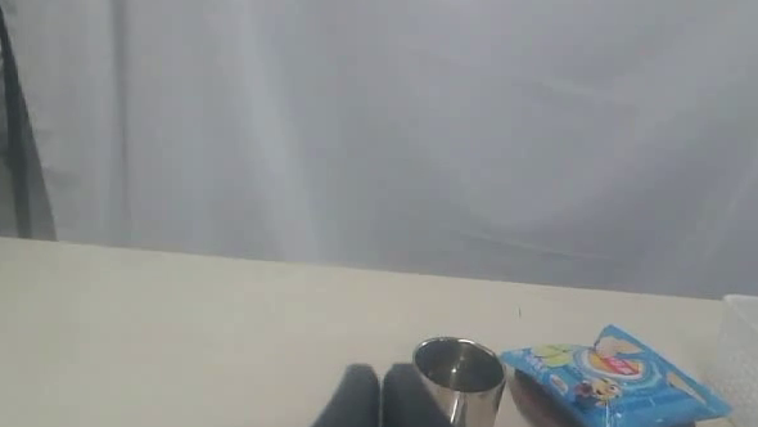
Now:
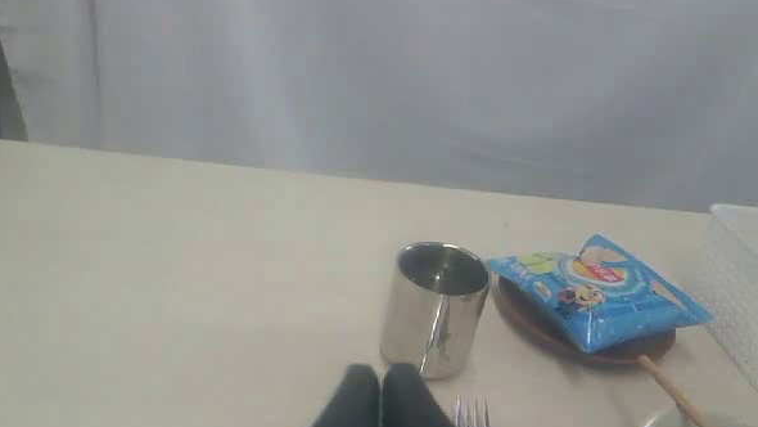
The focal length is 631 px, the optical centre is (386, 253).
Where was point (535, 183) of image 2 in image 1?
[547, 270]
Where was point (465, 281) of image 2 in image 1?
[481, 376]
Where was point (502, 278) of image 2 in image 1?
[518, 371]
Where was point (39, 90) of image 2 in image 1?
[68, 189]
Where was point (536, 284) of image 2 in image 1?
[552, 378]
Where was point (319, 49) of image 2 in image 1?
[335, 147]
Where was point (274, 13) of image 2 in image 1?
[293, 115]
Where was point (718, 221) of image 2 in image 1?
[733, 311]
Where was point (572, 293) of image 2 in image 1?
[588, 387]
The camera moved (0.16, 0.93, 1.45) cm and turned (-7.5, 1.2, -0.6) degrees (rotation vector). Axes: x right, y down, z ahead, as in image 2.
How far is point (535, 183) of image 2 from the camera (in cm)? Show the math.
Same point in image 1: (547, 270)
Lens distortion: small
Corrected for the turn = (547, 270) rotated by (7.5, -1.2, 0.6) degrees = (534, 189)
Parallax in y = 189 - 183 = 6 px, too small to triangulate
Depth by eye ≈ 118.1 cm
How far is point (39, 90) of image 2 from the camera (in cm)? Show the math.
Same point in image 1: (68, 189)
Lens distortion: small
Corrected for the turn = (68, 189) rotated by (7.5, -1.2, 0.6) degrees = (45, 99)
Parallax in y = 99 - 90 = 9 px, too small to triangulate
Depth by eye ≈ 100.3 cm
